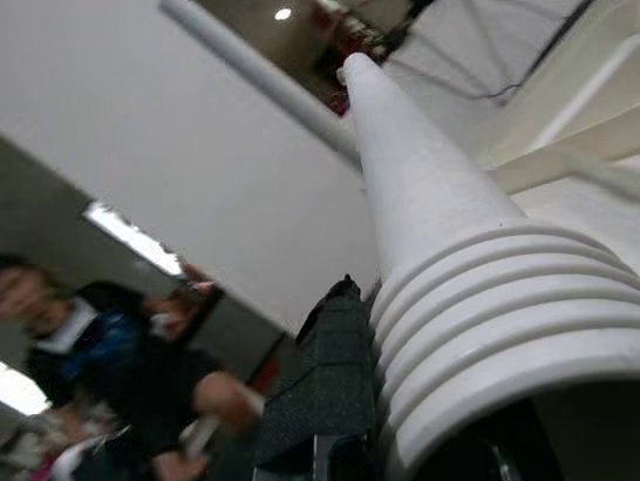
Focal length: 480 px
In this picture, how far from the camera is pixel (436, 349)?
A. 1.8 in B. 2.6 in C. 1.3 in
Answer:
B
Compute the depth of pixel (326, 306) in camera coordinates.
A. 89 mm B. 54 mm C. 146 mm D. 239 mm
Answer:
A
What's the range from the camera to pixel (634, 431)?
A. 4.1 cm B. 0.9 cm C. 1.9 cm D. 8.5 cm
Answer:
D
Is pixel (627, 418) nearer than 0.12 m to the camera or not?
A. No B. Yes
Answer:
B
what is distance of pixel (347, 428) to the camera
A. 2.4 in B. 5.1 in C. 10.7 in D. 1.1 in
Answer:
A
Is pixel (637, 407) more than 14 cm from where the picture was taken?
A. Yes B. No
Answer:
B
